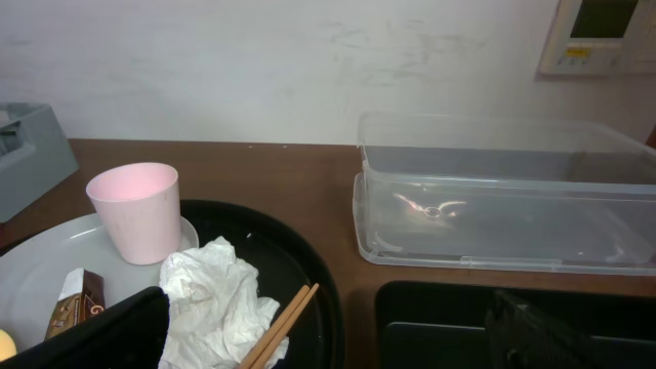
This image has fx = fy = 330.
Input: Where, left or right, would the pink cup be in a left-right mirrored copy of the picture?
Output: right
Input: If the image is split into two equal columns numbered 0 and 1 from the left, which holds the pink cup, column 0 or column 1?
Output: column 0
